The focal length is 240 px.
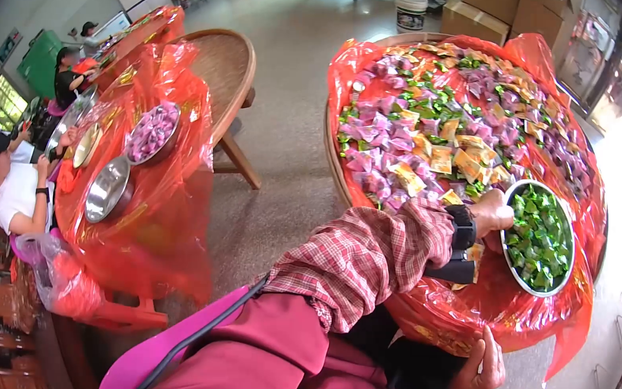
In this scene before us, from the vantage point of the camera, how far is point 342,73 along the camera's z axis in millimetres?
487

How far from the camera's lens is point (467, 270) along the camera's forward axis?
250 millimetres

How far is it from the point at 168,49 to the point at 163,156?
0.571 metres

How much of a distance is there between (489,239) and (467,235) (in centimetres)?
13.7

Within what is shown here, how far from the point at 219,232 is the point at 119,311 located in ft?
2.024

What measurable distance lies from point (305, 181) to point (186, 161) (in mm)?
718

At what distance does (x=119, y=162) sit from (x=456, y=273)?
0.848 m

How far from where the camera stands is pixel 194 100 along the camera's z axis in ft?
2.215

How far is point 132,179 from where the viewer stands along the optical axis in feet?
1.869

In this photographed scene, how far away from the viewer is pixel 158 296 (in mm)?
911

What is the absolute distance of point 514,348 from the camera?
0.238 m

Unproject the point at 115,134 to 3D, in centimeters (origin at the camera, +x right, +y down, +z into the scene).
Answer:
(-74.4, -23.9, 69.0)

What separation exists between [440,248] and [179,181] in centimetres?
51.7

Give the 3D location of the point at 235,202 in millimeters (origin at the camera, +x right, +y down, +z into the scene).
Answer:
(-378, 41, 1182)

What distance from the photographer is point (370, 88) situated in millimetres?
533

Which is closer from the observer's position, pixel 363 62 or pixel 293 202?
pixel 363 62

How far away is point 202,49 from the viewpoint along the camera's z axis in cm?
87.2

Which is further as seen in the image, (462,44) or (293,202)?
(293,202)

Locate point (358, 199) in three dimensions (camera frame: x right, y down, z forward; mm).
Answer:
(78, 8, 396)

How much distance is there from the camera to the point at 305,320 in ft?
0.543
